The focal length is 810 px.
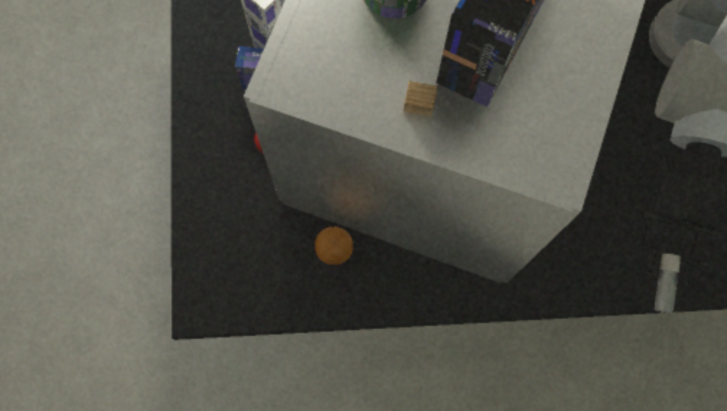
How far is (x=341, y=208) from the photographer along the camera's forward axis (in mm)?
1278

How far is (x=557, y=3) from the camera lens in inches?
38.64

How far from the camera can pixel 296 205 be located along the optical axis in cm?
137.1

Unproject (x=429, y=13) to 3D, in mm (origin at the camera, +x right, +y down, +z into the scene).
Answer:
(78, -230, 977)

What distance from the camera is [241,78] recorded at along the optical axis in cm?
132.3

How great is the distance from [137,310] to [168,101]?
56.3cm

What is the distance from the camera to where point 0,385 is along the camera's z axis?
1.95m

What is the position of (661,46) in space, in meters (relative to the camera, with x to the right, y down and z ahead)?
(0.509, -0.274, 1.442)

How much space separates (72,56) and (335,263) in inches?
48.88

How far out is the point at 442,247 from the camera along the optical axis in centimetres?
128.0

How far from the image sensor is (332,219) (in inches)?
54.14

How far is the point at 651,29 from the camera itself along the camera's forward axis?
4.817ft

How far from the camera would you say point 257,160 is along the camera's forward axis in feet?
4.65

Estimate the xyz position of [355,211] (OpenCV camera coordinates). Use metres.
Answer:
(-0.013, 0.009, 1.262)
